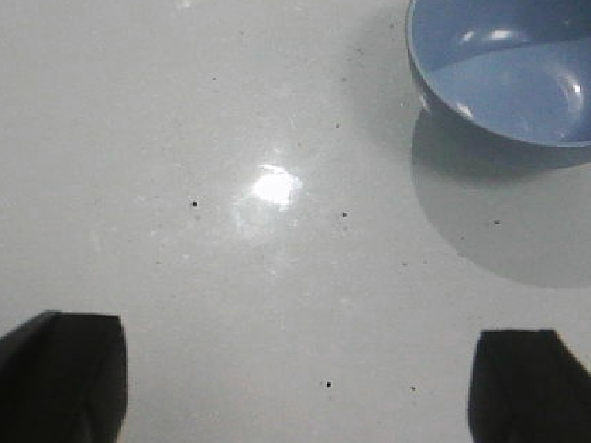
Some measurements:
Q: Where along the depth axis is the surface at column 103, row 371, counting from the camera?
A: 0.099 meters.
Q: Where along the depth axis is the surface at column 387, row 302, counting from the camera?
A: 0.333 meters.
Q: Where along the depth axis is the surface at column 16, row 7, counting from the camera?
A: 0.434 meters.
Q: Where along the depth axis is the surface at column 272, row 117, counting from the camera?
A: 0.388 meters.
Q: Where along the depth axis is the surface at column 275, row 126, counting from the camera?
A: 0.385 meters.
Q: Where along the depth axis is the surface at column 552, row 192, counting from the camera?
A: 0.360 meters.
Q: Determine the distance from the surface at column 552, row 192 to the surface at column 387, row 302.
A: 0.108 meters.
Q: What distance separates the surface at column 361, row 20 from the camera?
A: 0.422 meters.
